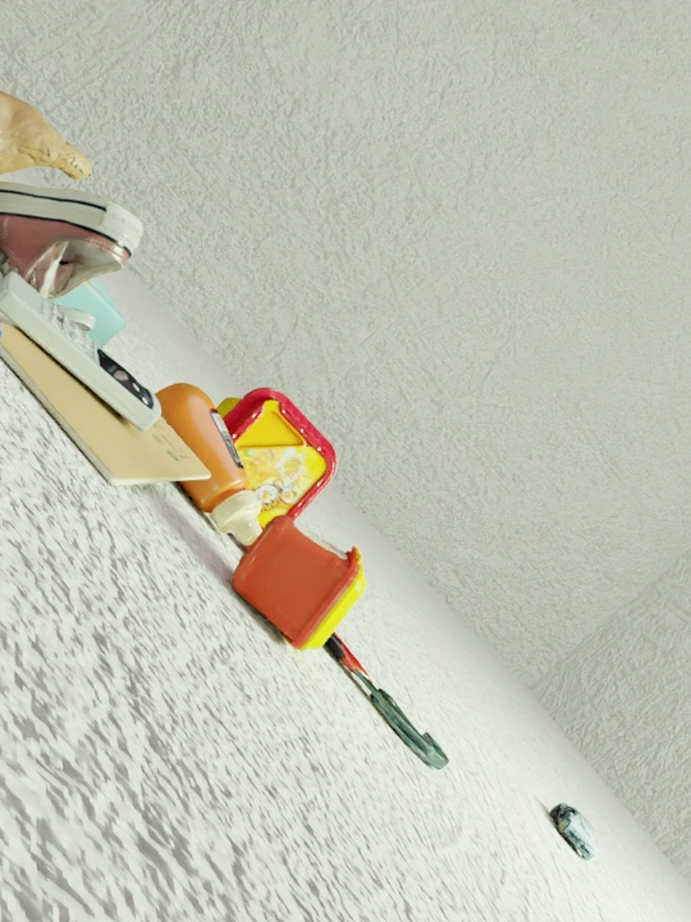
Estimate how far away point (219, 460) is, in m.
0.944
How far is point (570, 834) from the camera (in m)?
1.353
